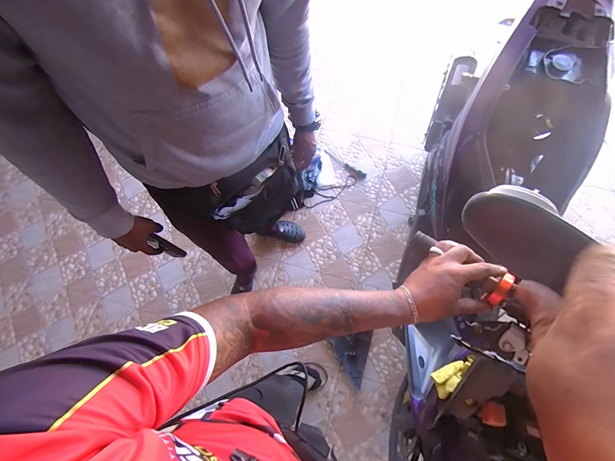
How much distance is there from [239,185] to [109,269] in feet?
3.47

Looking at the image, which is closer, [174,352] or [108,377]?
[108,377]

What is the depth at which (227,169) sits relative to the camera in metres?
0.53

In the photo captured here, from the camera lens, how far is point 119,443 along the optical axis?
7.67 inches

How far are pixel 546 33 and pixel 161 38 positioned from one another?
3.454 feet

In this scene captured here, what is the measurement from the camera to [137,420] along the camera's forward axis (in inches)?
8.87

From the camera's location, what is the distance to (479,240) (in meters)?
0.31

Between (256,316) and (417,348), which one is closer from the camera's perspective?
(256,316)

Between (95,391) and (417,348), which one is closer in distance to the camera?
(95,391)

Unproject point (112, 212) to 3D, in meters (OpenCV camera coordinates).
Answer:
(-0.355, -0.032, 0.525)

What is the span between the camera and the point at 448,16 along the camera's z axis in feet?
5.12

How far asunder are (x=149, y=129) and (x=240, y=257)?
654 mm

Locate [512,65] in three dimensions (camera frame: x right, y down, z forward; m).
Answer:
(0.592, -0.477, 0.834)

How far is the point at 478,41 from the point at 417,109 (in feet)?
1.47

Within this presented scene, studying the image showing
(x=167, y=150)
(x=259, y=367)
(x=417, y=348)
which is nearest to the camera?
(x=167, y=150)

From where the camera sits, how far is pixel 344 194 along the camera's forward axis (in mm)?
1485

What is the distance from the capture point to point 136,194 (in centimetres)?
136.6

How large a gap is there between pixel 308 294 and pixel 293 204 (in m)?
0.35

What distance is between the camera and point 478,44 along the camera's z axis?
1.61 meters

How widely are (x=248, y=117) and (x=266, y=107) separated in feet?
0.13

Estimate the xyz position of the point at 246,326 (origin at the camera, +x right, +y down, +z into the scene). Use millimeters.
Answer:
(-74, 115, 348)

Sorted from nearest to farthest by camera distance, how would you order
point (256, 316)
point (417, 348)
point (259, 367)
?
1. point (256, 316)
2. point (417, 348)
3. point (259, 367)

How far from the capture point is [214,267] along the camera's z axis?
137.7 centimetres
